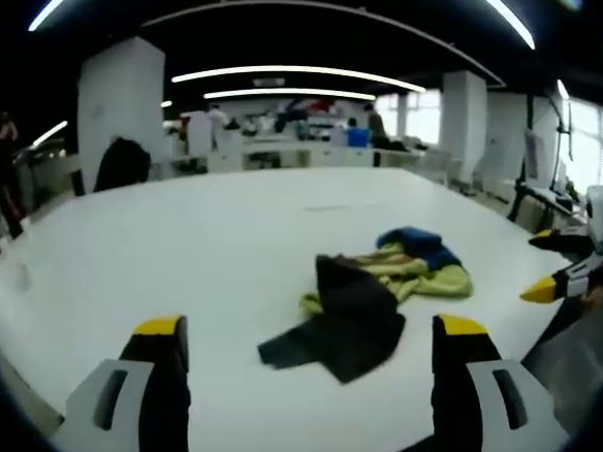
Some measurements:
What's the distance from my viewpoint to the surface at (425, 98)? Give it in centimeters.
417.7 centimeters
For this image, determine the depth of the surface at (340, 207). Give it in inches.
24.5 inches
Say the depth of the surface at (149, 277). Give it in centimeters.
31.9 centimeters
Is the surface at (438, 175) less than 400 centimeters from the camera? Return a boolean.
true
